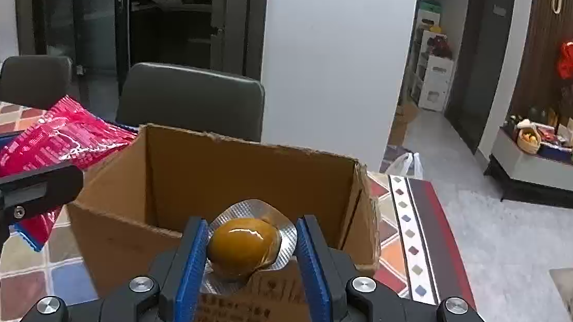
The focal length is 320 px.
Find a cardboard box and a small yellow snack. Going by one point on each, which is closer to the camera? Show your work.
Cardboard box: pixel (136, 203), depth ≈ 32.6 cm
Small yellow snack: pixel (245, 245), depth ≈ 10.3 cm
Depths: 10.3 < 32.6
Answer: small yellow snack
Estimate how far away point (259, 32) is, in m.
1.253
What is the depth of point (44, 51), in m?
1.642
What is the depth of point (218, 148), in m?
0.323
